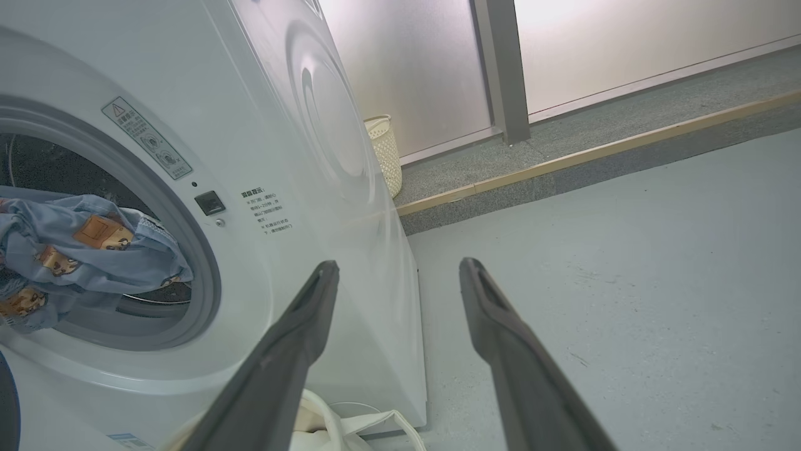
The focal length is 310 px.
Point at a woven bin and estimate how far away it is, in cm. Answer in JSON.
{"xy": [385, 150], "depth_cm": 95.4}
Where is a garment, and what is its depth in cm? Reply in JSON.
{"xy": [81, 250], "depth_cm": 29.1}
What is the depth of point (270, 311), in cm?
36.0
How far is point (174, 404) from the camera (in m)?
0.462
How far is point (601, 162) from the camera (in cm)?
91.3
